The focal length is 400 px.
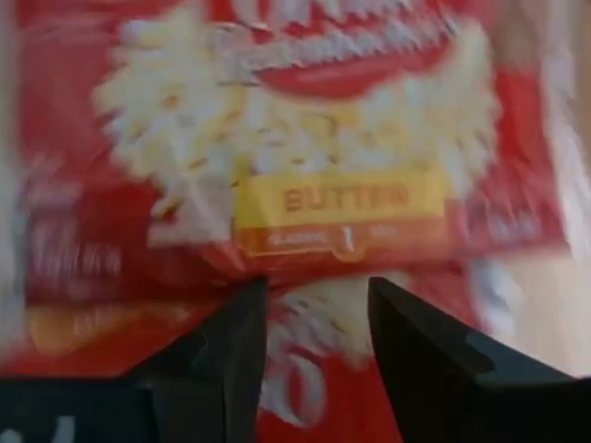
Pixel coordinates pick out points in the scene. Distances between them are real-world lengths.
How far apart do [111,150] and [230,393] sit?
9.0 centimetres

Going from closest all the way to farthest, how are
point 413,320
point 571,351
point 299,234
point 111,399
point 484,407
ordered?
point 111,399
point 484,407
point 413,320
point 299,234
point 571,351

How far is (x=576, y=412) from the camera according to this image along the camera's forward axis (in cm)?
4.1

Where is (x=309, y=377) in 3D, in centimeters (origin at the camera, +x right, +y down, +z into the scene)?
(0.4, 4.7, 12.0)

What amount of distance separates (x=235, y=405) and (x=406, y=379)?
36mm

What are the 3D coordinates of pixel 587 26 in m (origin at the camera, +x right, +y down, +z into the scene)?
(0.128, -0.085, 0.177)

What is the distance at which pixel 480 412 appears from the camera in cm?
5.7

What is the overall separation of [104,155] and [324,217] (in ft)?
0.231

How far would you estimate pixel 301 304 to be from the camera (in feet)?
0.393

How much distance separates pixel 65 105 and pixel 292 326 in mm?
99

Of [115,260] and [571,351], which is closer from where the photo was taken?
[115,260]

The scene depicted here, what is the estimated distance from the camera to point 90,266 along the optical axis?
12.0cm

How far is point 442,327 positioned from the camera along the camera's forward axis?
75mm

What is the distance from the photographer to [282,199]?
0.114 meters

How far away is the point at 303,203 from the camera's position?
0.372 feet

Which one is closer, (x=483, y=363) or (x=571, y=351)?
(x=483, y=363)

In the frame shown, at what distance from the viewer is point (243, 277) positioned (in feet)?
0.389
